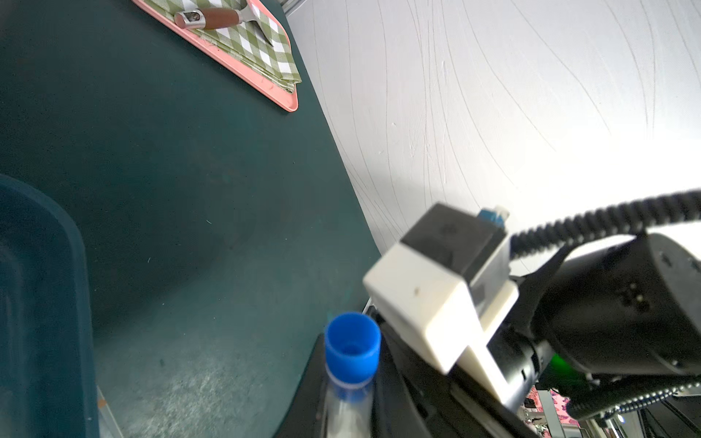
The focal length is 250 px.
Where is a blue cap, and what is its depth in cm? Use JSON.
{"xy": [351, 335], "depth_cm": 6.9}
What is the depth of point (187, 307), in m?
0.25
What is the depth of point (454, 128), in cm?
57.9
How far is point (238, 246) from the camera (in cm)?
31.9
